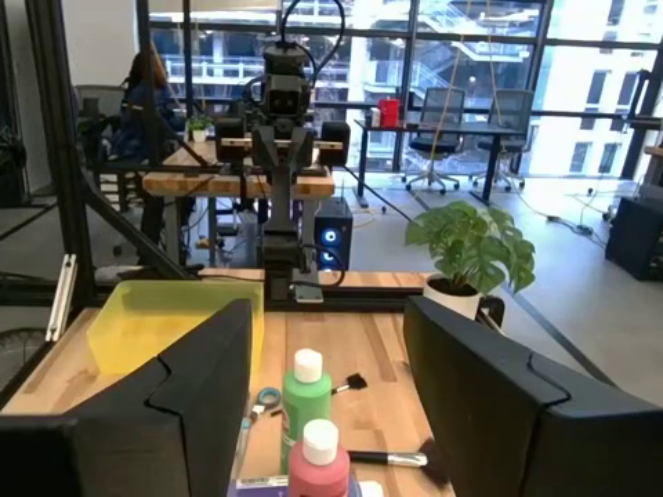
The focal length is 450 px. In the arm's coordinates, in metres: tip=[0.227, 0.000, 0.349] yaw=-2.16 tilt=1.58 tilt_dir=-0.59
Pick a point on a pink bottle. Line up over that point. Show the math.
Pink bottle: at (318, 456)
Where the gripper would land: below the image
Offset right in the image ~ 0.008 m
Offset up in the image ~ 0.171 m
Image right, in the arm's axes = (cos(yaw), sin(yaw)) = (cos(-2.16), sin(-2.16)) = (-0.556, -0.831)
Image up, in the arm's axes = (-sin(yaw), cos(yaw)) = (0.831, -0.556)
Move = offset right * image right + offset up * image up = 0.008 * (-0.556, -0.831) + 0.171 * (0.831, -0.556) = (0.138, -0.102) m
Goal = tip + move = (0.227, 0.000) + (0.138, -0.102) = (0.365, -0.102) m
Distance to move = sqrt(0.138**2 + (-0.102)**2) = 0.172 m
Lined up before moving (within 0.02 m)? 0.172 >= 0.02, so no
